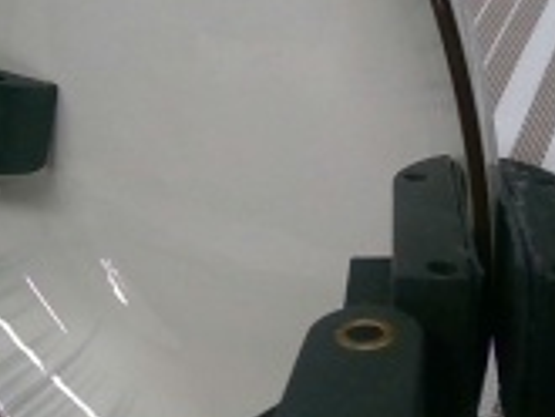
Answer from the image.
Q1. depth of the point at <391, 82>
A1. ~11.9 centimeters.

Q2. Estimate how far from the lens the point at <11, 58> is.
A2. ~19.4 centimeters.

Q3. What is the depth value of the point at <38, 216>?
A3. ~20.0 centimeters.

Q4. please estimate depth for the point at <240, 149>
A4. ~15.9 centimeters.

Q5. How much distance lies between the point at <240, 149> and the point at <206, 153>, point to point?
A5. ~1.1 centimeters.

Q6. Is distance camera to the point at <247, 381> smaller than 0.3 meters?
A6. Yes.

